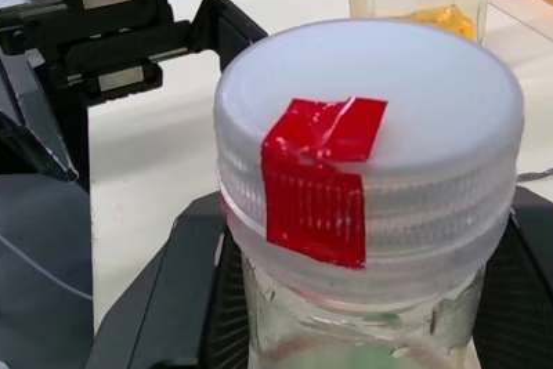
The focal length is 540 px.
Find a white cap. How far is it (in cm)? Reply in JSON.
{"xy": [436, 173], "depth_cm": 5.5}
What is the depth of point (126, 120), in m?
0.42
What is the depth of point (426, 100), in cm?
6.4
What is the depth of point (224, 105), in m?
0.06
